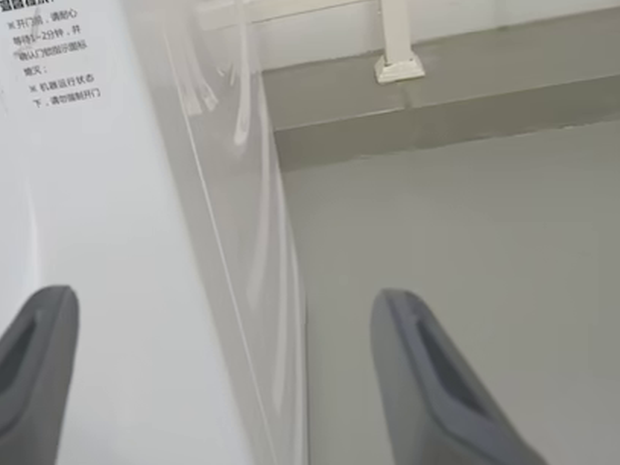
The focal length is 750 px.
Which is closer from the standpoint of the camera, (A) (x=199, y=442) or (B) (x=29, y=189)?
(B) (x=29, y=189)

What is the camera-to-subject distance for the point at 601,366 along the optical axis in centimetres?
71.5

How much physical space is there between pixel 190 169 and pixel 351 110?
721 mm

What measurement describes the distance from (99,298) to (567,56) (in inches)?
35.01

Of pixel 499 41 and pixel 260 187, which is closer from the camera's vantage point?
pixel 260 187

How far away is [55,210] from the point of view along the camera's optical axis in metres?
0.32

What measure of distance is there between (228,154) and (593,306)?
475 millimetres

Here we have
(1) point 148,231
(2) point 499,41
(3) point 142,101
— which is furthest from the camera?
(2) point 499,41

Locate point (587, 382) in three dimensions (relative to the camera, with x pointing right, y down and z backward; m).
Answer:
(0.242, 0.131, -0.703)

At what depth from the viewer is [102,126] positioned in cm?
29.8

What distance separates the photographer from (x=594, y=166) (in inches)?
37.65

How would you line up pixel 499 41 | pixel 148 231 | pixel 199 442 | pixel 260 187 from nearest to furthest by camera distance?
1. pixel 148 231
2. pixel 199 442
3. pixel 260 187
4. pixel 499 41

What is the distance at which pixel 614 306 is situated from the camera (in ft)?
2.53

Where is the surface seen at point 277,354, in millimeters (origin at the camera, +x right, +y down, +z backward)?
(-24, 89, -548)

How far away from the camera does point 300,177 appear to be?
104.1 centimetres

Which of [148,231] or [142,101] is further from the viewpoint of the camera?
[148,231]

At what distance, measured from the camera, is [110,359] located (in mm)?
370

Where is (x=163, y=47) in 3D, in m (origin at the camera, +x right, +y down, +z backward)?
(-0.064, -0.081, -0.317)

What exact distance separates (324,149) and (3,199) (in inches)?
29.02

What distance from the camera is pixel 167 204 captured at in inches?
12.57

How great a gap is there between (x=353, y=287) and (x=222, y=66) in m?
0.43

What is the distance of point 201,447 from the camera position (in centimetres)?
40.7

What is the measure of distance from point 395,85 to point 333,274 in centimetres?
33.5
